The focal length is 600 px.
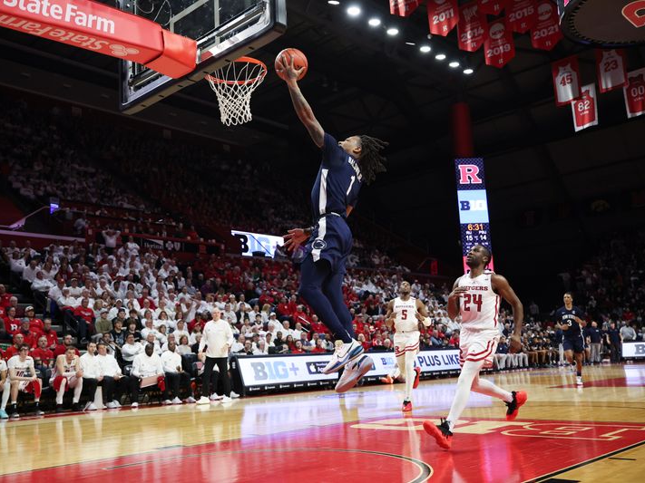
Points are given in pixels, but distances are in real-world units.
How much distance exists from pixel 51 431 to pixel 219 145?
2427 cm

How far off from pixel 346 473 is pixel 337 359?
0.85 metres

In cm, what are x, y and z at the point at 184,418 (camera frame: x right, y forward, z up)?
(-203, 882, -260)

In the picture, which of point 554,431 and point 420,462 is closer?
point 420,462

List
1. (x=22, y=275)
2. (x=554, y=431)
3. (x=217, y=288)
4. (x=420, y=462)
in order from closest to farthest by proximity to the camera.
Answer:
(x=420, y=462), (x=554, y=431), (x=22, y=275), (x=217, y=288)

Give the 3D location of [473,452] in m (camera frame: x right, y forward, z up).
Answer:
(1.20, 4.76, -1.67)

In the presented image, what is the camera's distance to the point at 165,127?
28.5 meters

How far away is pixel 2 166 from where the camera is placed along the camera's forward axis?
20020 mm

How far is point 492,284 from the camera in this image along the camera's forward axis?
561 cm

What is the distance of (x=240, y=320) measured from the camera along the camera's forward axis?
15.8 m

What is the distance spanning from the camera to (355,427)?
6706 mm

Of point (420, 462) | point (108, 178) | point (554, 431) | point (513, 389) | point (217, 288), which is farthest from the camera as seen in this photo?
point (108, 178)

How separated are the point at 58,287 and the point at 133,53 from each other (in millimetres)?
7834

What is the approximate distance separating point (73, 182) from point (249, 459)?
61.8ft

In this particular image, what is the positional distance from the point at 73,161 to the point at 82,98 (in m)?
4.63

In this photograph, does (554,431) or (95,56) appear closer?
(554,431)

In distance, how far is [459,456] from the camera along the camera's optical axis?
4.63 m

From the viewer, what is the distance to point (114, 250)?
17.8m

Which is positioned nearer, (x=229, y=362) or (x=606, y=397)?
(x=606, y=397)

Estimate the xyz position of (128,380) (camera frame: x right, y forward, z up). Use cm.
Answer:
(-387, 1194, -276)

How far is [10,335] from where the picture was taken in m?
12.0

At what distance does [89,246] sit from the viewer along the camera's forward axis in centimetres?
1721

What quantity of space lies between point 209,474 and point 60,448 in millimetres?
2613
